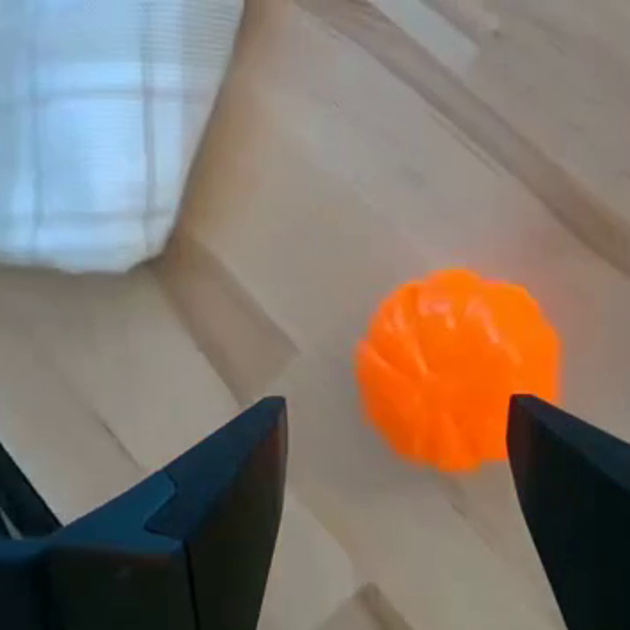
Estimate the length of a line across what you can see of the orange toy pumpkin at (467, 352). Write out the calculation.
Actual span ≈ 5.2 cm
Opposite edges: (389, 439), (524, 290)
Apparent span = √((524 - 389)² + (439 - 290)²) = 201 px
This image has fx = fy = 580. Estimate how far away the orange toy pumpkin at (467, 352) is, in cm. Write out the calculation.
Distance = focal length × actual span / apparent span = 580 × 5.2 / 201 = 15.0 cm
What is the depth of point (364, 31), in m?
0.174
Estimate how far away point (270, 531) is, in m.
0.093
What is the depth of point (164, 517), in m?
0.063
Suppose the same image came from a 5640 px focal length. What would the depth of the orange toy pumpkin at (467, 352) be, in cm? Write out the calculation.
Distance = focal length × actual span / apparent span = 5640 × 5.2 / 201 = 145.9 cm
